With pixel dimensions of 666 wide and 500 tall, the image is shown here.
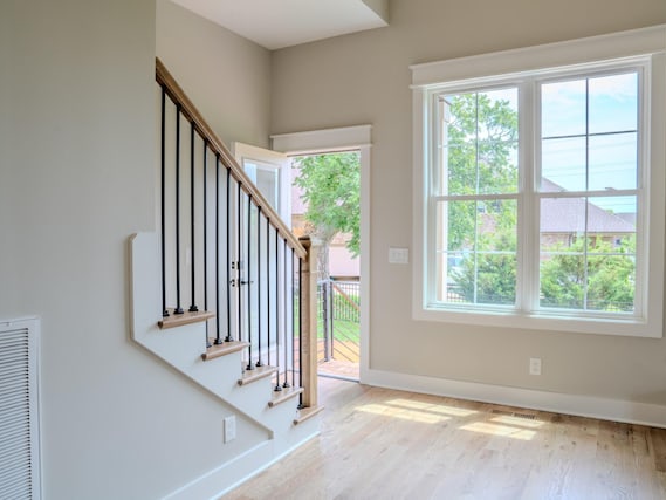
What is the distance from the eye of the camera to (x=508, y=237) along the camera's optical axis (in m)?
3.76

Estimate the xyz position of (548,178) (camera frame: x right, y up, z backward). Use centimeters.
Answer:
(156, 52, -362)

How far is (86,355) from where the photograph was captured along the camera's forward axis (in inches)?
72.1

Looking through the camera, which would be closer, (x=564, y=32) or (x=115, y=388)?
(x=115, y=388)

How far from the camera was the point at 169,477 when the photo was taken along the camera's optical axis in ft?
7.18

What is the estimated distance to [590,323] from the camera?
135 inches

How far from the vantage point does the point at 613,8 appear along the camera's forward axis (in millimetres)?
3324

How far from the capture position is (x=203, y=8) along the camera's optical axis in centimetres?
367

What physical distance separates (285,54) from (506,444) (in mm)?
3651

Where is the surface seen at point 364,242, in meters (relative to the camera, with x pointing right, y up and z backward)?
(0.27, 0.06, -4.23)

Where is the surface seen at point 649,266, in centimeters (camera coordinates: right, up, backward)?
(207, -11, -326)

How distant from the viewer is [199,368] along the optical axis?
227cm

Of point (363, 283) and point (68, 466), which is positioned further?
point (363, 283)

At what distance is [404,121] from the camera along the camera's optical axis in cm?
405

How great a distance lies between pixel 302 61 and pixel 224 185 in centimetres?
141

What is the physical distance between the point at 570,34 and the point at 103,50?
120 inches

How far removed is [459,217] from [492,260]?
424mm

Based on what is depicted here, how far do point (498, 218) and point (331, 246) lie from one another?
540 centimetres

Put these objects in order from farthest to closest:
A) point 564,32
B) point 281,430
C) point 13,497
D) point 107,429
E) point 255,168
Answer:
point 255,168 → point 564,32 → point 281,430 → point 107,429 → point 13,497

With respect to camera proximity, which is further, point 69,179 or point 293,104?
point 293,104

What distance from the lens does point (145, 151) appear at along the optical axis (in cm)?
207

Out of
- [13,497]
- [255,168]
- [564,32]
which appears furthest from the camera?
[255,168]

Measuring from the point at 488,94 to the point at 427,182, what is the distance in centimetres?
80
